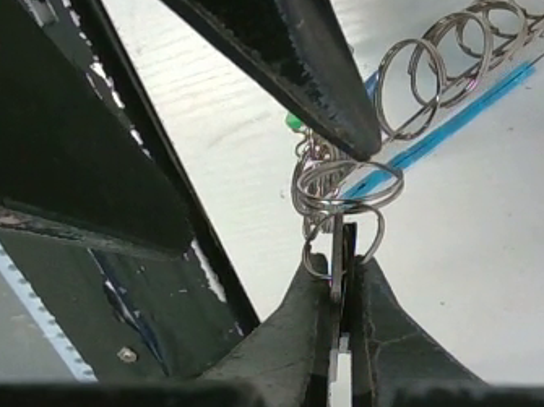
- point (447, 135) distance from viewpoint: 283 mm
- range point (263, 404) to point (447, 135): 259 mm
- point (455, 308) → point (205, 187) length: 149 mm
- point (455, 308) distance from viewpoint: 336 mm
